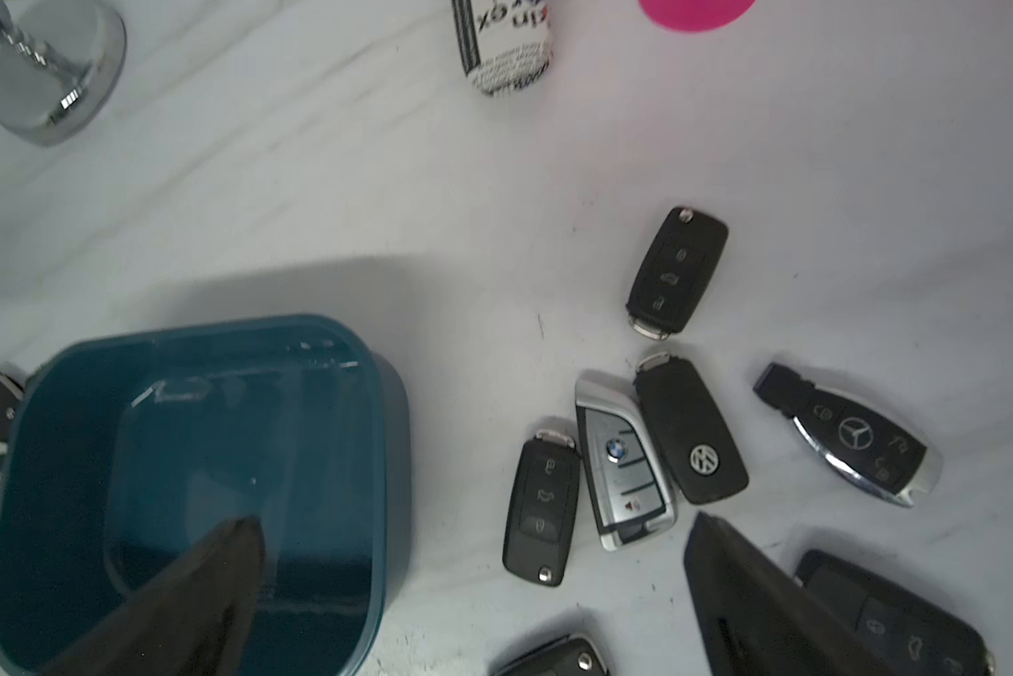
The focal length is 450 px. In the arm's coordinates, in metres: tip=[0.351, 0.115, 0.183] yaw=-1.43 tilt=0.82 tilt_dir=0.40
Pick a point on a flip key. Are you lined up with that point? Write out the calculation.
Flip key: at (540, 503)
Going straight down, the gripper lands at: (555, 486)
Error right in the image: about -0.008 m
Error up in the image: about -0.008 m
Image right, in the arm's axes = (cos(yaw), sin(yaw)) = (cos(-1.43), sin(-1.43)) = (0.140, -0.990)
Image up, in the arm's axes = (-sin(yaw), cos(yaw)) = (0.990, 0.140)
Move = error right * image right + error up * image up = -0.008 * (0.140, -0.990) + (-0.008) * (0.990, 0.140) = (-0.009, 0.007) m
New position = tip + move = (0.351, 0.115) + (-0.009, 0.007) = (0.342, 0.122) m
Distance to move = sqrt((-0.009)^2 + 0.007^2) = 0.011 m
Lined up (within 0.02 m)? 0.011 < 0.02, so yes
